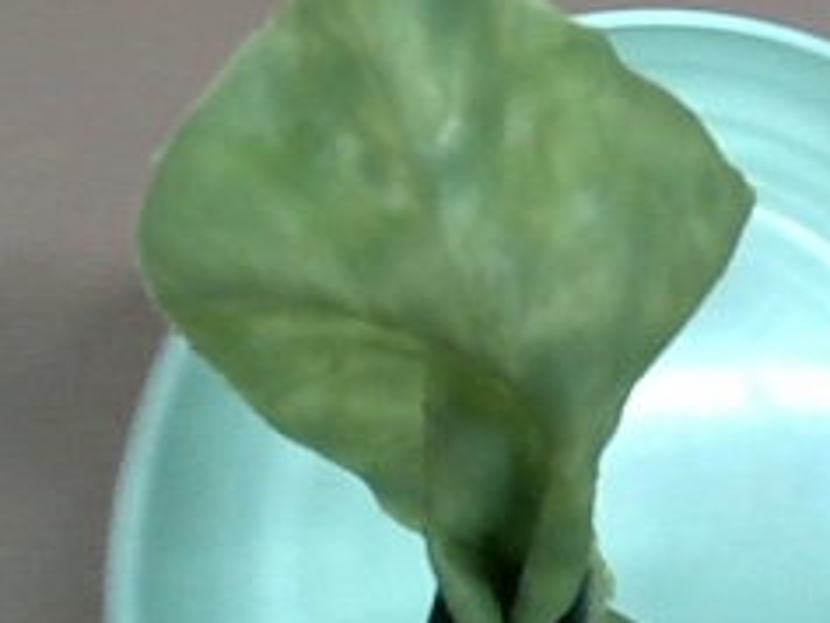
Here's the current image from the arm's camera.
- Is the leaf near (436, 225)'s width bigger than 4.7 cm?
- Yes
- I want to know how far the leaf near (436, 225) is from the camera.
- 15.2 cm
